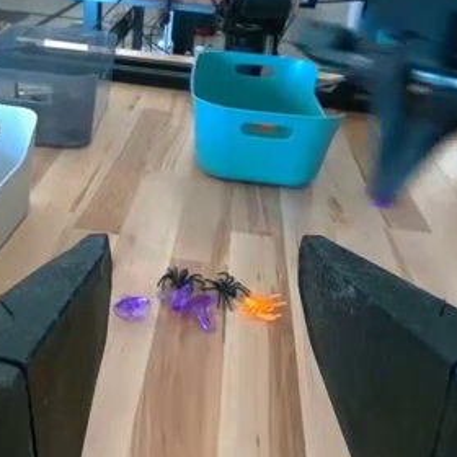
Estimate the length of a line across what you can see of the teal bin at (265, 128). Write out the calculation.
Actual size ≈ 12.7 cm
Edges: (195, 111), (336, 127)
Size in the image = √((336 − 195)² + (127 − 111)²) = 142 px
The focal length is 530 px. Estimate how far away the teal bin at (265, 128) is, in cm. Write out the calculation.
Distance = focal length × actual size ÷ size in the image = 530 × 12.7 ÷ 142 = 47.4 cm
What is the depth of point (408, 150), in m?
0.320
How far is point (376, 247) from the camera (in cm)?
43.8
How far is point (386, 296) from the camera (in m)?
0.078
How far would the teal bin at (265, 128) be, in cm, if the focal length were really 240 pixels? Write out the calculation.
Distance = focal length × actual size ÷ size in the image = 240 × 12.7 ÷ 142 = 21.5 cm
